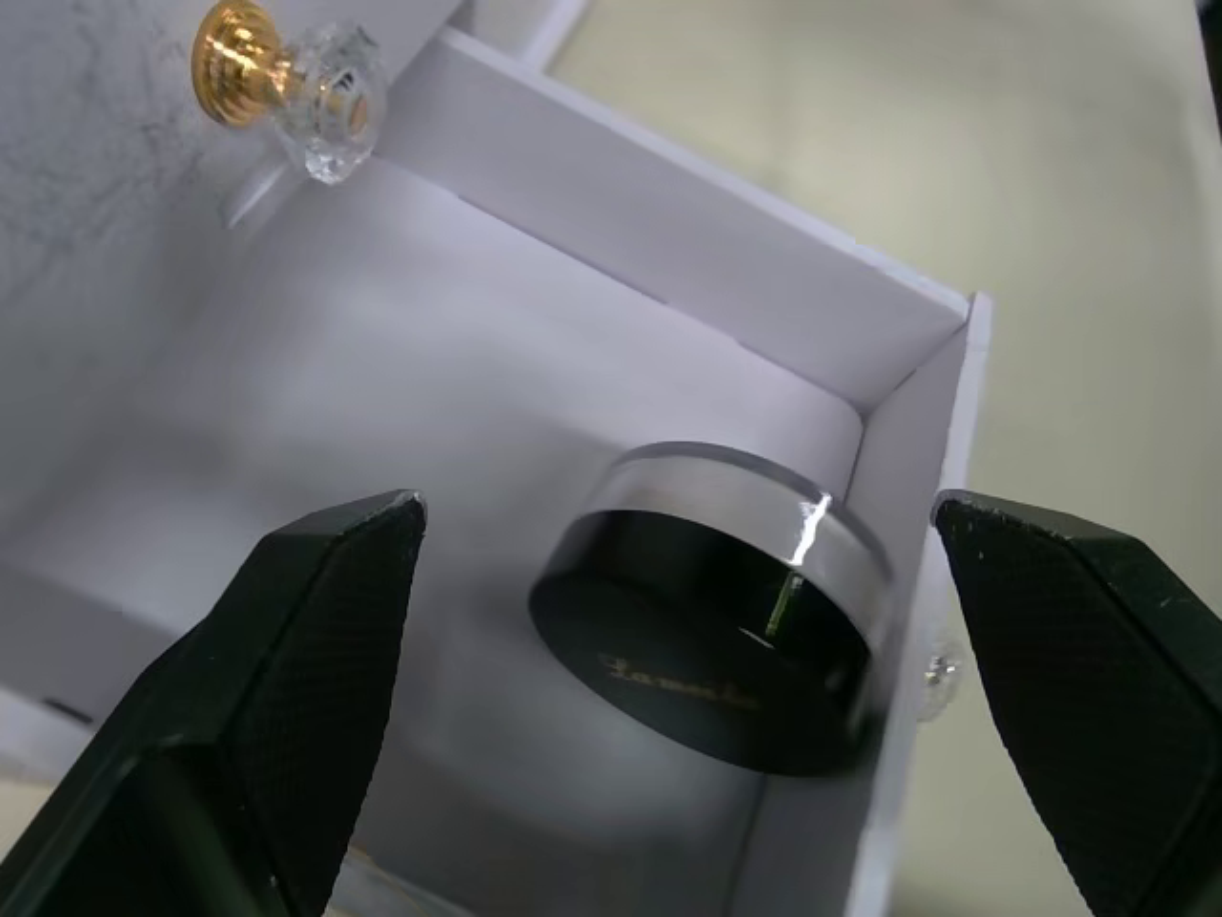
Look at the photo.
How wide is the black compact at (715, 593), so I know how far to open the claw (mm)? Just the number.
49

